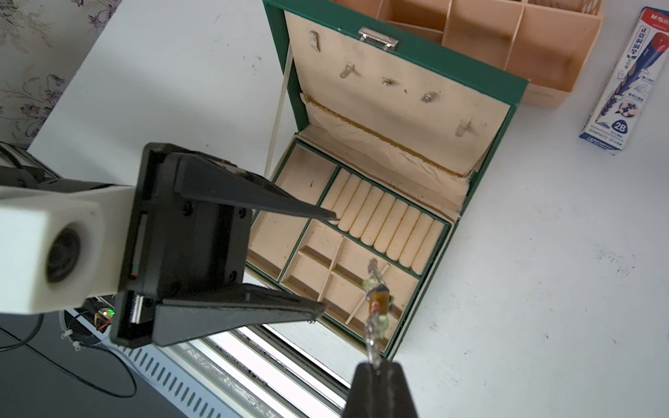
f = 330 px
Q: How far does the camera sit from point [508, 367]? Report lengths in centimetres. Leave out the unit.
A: 38.3
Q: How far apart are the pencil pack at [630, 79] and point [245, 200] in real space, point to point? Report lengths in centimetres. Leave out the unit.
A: 48.0
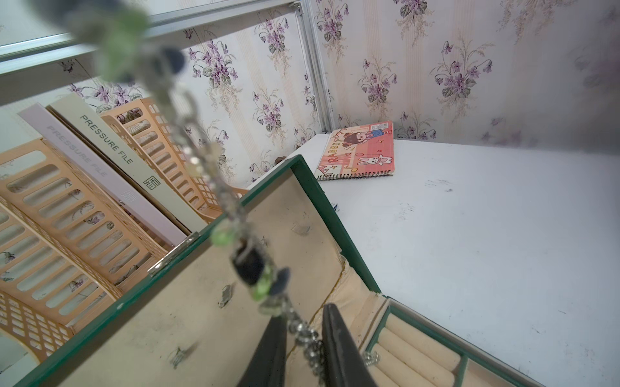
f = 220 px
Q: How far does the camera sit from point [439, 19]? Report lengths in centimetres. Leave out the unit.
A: 49.5
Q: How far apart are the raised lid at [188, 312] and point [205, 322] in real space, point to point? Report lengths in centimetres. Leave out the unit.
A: 1.4
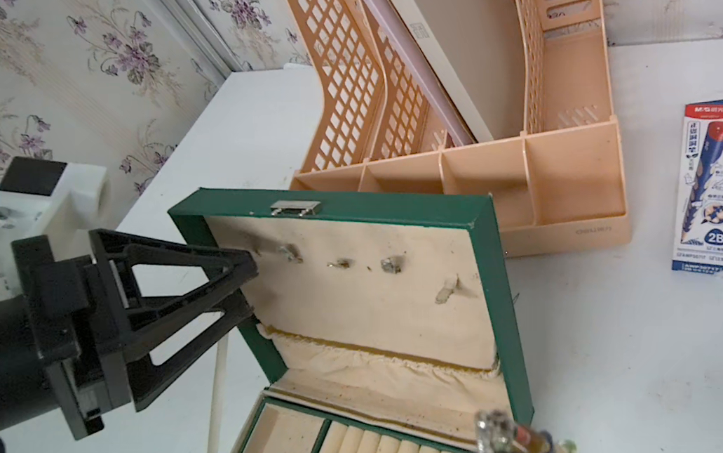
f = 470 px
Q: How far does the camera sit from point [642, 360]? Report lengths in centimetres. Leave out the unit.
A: 33.7
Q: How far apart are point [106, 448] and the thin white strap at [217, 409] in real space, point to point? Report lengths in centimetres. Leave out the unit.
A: 13.1
